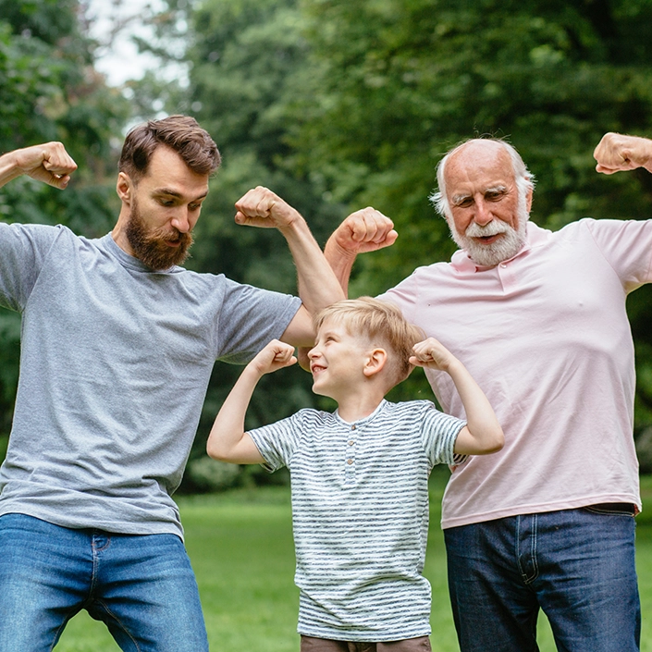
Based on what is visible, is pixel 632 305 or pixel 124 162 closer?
pixel 124 162

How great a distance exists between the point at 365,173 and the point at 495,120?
5.09 meters

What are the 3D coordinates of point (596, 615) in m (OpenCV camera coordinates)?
(0.85, 0.90, 3.27)

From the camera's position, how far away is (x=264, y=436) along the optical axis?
3434 millimetres

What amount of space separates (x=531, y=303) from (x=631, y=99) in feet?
35.5

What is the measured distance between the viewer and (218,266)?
3167 centimetres

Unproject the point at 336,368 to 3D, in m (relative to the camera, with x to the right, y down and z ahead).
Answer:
(0.03, 0.14, 3.41)

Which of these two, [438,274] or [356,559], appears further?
[438,274]

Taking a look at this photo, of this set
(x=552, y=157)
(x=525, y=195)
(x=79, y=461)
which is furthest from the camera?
(x=552, y=157)

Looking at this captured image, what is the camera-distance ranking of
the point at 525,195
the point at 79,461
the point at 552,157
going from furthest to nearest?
the point at 552,157, the point at 525,195, the point at 79,461

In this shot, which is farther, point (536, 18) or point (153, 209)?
point (536, 18)

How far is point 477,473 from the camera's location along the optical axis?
3504mm

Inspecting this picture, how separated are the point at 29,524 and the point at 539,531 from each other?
158cm

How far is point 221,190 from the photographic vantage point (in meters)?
30.0

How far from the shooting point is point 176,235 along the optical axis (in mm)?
3461

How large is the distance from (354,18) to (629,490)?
13.6 meters

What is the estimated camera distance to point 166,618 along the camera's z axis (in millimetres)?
3139

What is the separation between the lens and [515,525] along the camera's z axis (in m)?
3.39

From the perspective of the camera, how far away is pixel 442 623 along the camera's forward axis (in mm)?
8953

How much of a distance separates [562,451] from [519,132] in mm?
11198

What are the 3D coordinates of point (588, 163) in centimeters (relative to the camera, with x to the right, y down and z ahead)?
(339, -210, 1354)

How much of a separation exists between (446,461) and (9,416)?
22.2 metres

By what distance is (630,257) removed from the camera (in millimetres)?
3498
